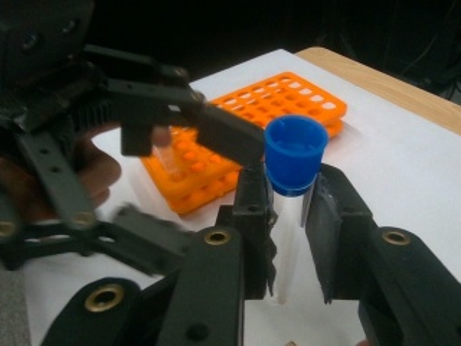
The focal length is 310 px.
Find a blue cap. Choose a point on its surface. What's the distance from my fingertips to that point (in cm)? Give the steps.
Where the fingertips would meet: pixel (282, 190), depth ~ 11.2 cm
Blue cap: pixel (294, 133), depth ~ 7.6 cm
Forward = object depth - fingertip depth = 7.6 - 11.2 = -3.6 cm
Right of the fingertips ~ 0.0 cm
Down from the fingertips ~ -1.6 cm
Total distance = sqrt(forward**2 + right**2 + down**2) = sqrt((-3.6)**2 + 0.0**2 + (-1.6)**2) = 3.9 cm
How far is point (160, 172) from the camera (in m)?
0.320
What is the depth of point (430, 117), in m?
0.460
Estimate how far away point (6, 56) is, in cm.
12.5
